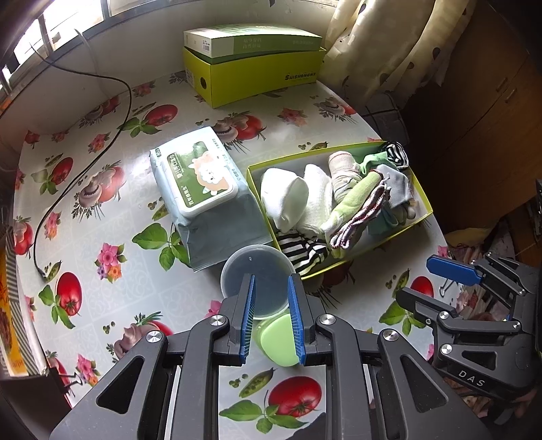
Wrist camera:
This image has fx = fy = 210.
### What's the distance from my viewpoint to the surface at (122, 121) in centimeters?
30.5cm

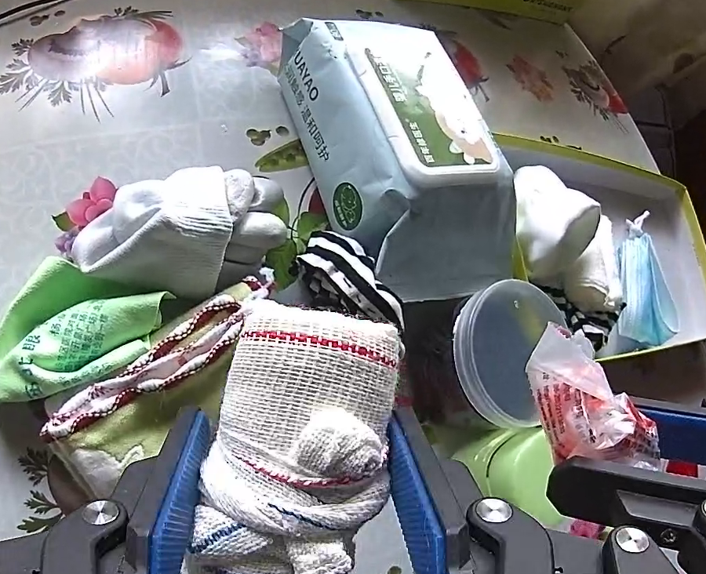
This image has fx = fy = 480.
### What's the distance from my viewpoint to the grey glove at (177, 225) in centimeters?
18.3cm

